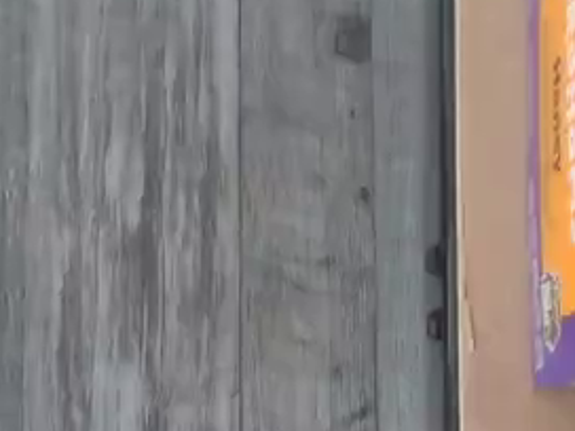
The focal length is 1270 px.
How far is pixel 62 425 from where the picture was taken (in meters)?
0.428

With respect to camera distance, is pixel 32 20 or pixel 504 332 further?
pixel 32 20

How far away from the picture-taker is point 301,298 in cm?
44.3

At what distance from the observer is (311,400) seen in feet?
1.434

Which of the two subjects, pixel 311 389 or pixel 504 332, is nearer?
pixel 504 332

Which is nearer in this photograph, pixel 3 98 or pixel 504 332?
pixel 504 332

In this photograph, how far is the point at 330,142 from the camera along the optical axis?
0.454m

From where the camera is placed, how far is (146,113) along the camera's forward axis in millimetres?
451

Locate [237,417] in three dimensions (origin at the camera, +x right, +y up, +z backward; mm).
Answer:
(-17, -69, -434)

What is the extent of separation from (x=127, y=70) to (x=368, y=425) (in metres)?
0.151

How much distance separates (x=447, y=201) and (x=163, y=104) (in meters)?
0.116

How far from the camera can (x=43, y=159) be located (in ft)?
1.459

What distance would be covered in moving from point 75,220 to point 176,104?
0.179 feet

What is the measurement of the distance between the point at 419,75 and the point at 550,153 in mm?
116

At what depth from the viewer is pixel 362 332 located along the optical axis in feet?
1.450

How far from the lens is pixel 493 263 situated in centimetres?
38.0

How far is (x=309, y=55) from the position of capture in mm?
459

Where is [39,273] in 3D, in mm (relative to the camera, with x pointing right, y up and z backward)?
(-86, -20, -438)

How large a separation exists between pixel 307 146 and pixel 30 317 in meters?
0.114

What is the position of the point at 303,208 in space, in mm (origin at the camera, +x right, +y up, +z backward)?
(6, 3, -449)

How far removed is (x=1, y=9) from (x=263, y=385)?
0.162m
